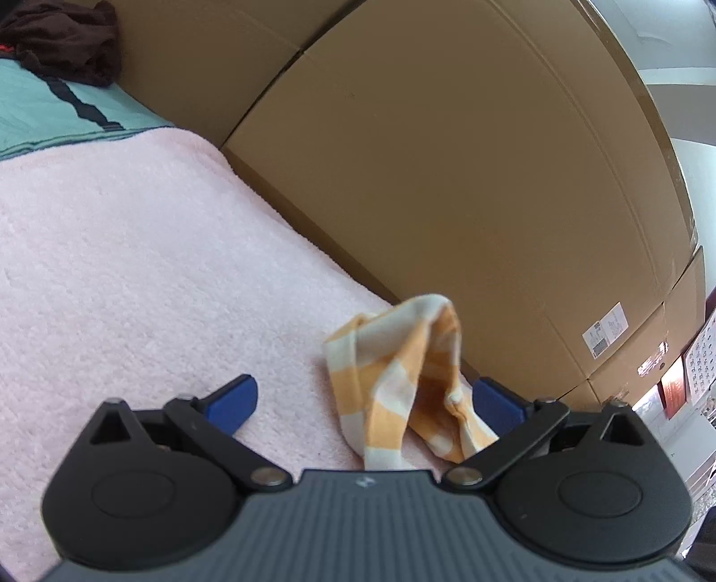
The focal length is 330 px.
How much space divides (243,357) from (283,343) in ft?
0.132

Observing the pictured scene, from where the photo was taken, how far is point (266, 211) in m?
0.341

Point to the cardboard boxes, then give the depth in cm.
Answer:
[447,156], 34.6 cm

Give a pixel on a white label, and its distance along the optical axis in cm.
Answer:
[606, 334], 46.7 cm

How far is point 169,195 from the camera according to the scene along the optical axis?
22.1 centimetres

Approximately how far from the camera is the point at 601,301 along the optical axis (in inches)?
17.18

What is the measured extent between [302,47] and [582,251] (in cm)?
45.0

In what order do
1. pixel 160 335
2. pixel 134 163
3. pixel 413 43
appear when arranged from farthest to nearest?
pixel 413 43 > pixel 134 163 > pixel 160 335

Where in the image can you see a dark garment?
(62,40)

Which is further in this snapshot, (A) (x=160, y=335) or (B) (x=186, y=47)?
(B) (x=186, y=47)

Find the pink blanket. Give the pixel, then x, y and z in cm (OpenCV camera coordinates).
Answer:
(134, 268), at (-12.6, -1.8, 14.9)

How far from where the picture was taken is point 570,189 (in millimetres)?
359

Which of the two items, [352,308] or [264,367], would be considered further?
[352,308]

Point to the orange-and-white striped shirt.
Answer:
[402, 381]

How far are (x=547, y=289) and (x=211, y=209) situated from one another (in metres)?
0.426

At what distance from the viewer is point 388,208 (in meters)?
0.376

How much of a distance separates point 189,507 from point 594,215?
0.502m

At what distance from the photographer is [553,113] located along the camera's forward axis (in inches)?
12.42

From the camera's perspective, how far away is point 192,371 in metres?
0.139

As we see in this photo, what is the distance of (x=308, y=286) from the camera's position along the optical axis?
300mm

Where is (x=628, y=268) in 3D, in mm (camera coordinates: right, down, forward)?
(413, -52, 412)

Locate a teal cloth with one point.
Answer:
[40, 112]

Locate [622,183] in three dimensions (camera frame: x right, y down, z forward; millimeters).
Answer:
(364, -167, 354)
